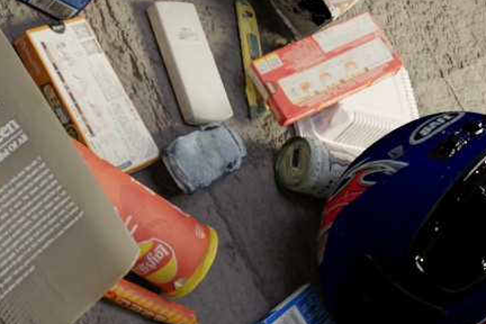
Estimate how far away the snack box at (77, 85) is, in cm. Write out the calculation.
Opposite edges: (47, 25), (130, 174)
Actual size parallel to the image plane ~ 15.4 cm
Size in pixels = sqrt((130 - 47)**2 + (174 - 25)**2) = 171 px
Focal length ~ 1030 px
Distance from the camera = focal length * actual size / size in pixels = 1030 * 15.4 / 171 = 92.8 cm
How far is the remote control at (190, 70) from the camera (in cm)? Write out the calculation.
Opposite edges: (168, 1), (211, 123)
Actual size parallel to the image plane ~ 13.2 cm
Size in pixels = sqrt((211 - 168)**2 + (123 - 1)**2) = 129 px
Distance from the camera = focal length * actual size / size in pixels = 1030 * 13.2 / 129 = 105.4 cm
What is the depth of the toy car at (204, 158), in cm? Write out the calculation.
Opposite edges: (169, 175), (240, 135)
Actual size parallel to the image plane ~ 7.7 cm
Size in pixels = sqrt((240 - 169)**2 + (175 - 135)**2) = 81 px
Distance from the camera = focal length * actual size / size in pixels = 1030 * 7.7 / 81 = 97.9 cm
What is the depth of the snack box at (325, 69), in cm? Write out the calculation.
Opposite edges: (262, 96), (386, 38)
Actual size parallel to the image plane ~ 14.6 cm
Size in pixels = sqrt((386 - 262)**2 + (96 - 38)**2) = 137 px
Distance from the camera = focal length * actual size / size in pixels = 1030 * 14.6 / 137 = 109.8 cm
